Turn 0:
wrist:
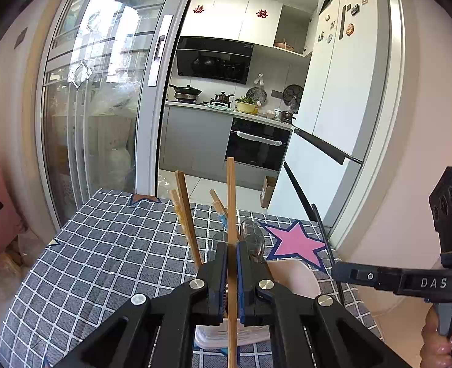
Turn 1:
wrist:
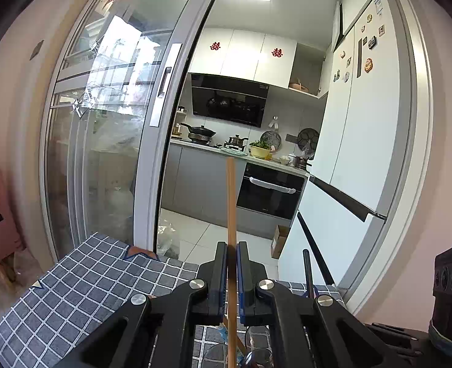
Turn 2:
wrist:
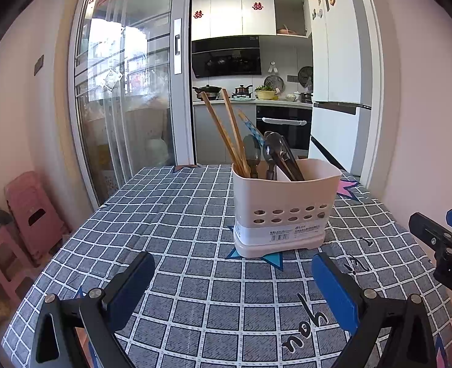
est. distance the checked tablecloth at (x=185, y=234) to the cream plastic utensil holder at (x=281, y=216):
7.1 in
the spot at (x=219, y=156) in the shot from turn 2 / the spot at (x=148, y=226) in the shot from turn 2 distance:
73.6 in
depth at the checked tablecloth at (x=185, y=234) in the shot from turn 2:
13.0 in
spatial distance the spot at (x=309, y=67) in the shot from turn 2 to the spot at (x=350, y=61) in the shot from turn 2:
71.5 in
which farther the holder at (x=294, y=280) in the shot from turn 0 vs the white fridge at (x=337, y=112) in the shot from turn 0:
the white fridge
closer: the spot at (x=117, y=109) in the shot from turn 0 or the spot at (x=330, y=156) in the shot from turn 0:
the spot at (x=117, y=109) in the shot from turn 0
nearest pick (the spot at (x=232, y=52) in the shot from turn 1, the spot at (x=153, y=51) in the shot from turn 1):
the spot at (x=153, y=51) in the shot from turn 1
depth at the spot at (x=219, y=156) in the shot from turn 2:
85.6 in
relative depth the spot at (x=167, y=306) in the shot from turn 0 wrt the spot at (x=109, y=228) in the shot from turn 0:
-13.2 in
